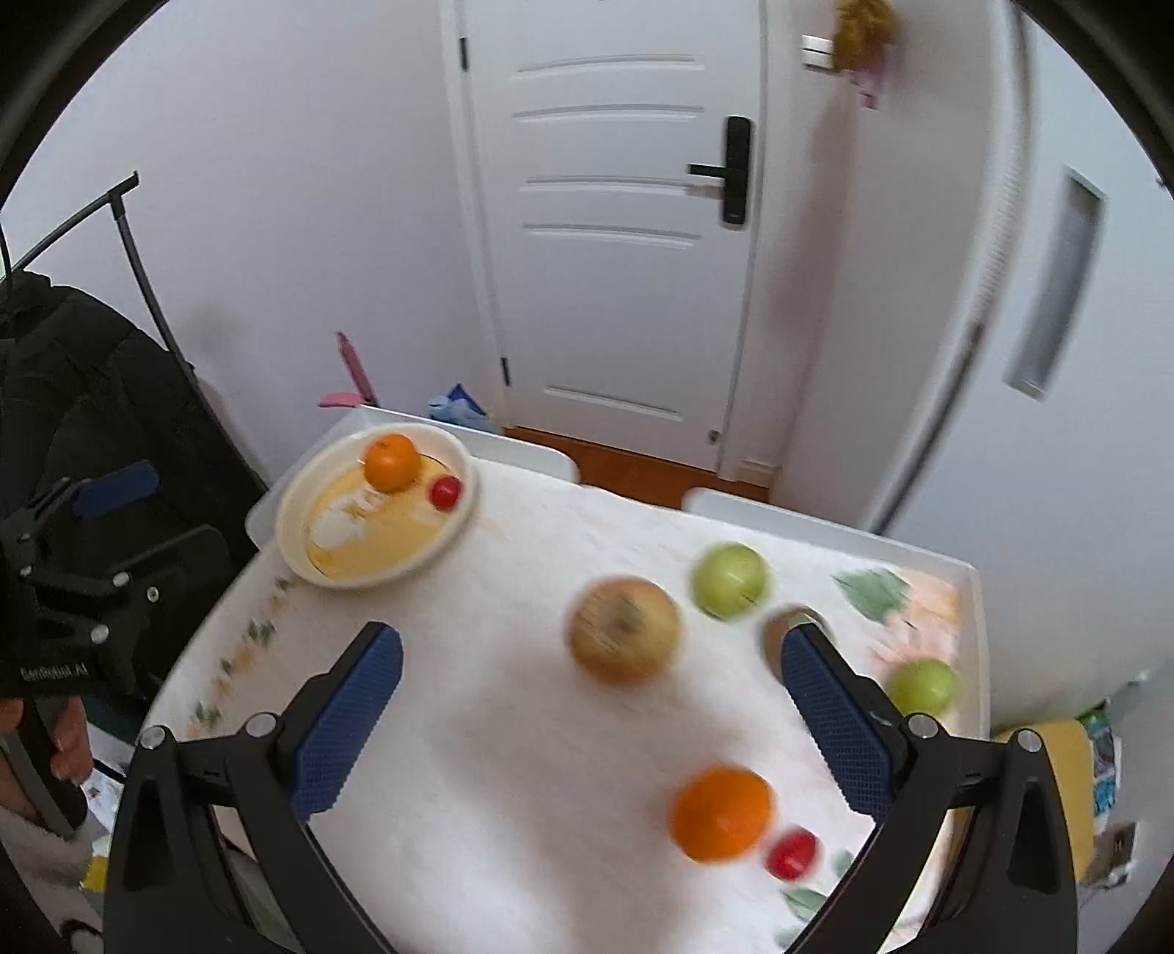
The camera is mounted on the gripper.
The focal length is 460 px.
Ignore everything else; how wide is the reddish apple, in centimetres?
6.5

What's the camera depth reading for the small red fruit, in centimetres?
17.6

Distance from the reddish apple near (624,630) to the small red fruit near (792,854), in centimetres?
17.2

